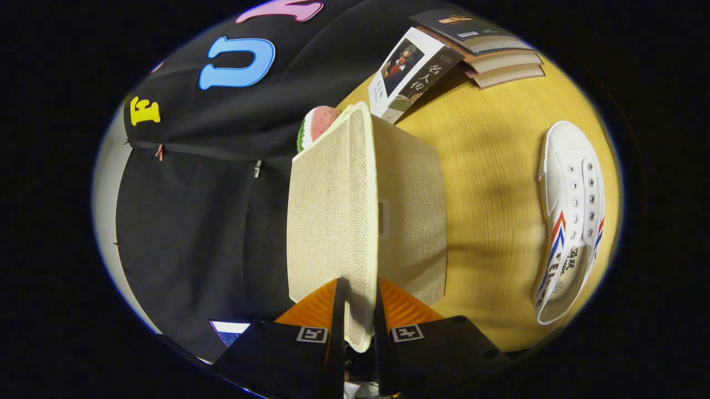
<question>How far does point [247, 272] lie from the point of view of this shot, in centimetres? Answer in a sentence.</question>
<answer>The distance between the lens and point [247, 272] is 79.5 cm.</answer>
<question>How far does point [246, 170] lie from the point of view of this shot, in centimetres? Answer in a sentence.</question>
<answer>The distance between the lens and point [246, 170] is 90.0 cm.</answer>
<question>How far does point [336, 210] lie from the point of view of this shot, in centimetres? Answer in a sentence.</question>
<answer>The distance between the lens and point [336, 210] is 16.6 cm.</answer>
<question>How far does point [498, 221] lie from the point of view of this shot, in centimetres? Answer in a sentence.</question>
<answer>The distance between the lens and point [498, 221] is 19.8 cm.</answer>
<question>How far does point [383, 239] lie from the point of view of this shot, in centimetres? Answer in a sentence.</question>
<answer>The distance between the lens and point [383, 239] is 16.0 cm.</answer>
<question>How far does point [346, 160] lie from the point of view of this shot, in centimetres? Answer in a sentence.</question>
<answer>The distance between the lens and point [346, 160] is 16.3 cm.</answer>
